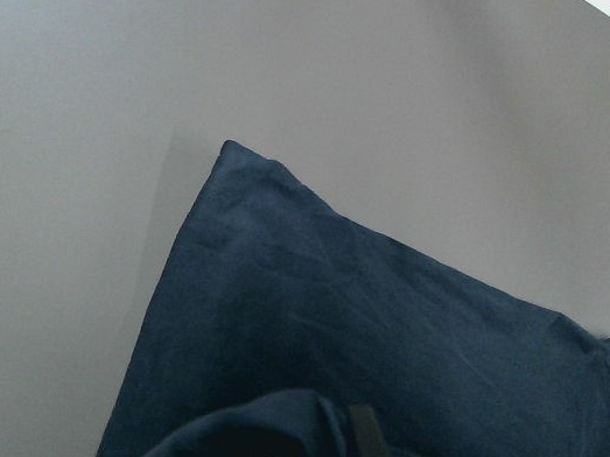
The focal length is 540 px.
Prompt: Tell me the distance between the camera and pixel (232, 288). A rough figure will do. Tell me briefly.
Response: Depth: 0.27 metres.

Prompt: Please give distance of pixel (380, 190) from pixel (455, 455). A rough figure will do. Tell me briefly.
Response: About 0.16 metres apart.

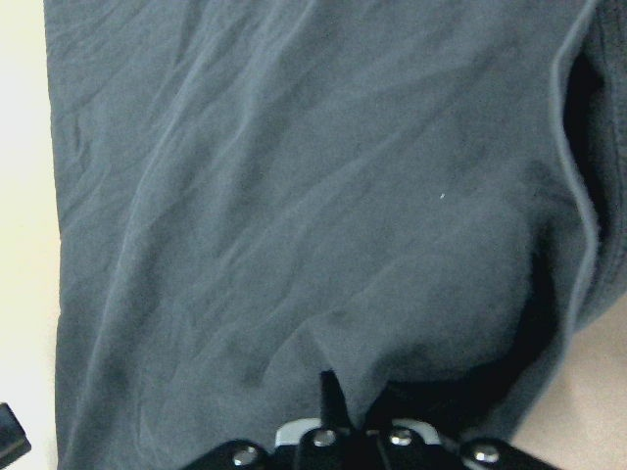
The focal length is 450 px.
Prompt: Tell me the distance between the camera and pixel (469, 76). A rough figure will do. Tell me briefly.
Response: Depth: 0.24 metres.

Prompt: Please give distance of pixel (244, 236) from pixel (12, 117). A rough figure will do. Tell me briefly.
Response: About 0.25 metres apart.

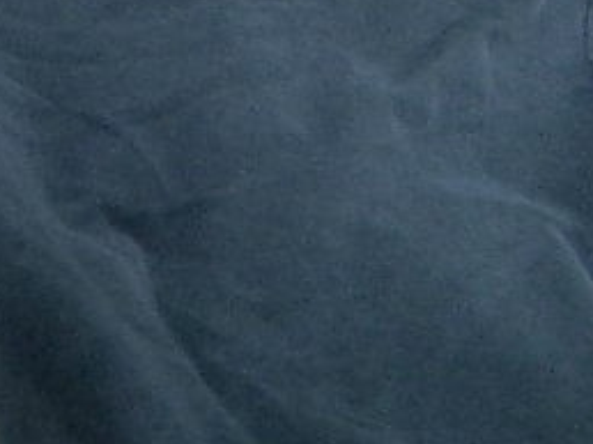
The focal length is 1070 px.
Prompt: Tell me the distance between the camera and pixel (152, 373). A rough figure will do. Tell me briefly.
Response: Depth: 0.19 metres.

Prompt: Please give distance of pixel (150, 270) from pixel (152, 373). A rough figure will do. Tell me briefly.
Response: About 0.07 metres apart.

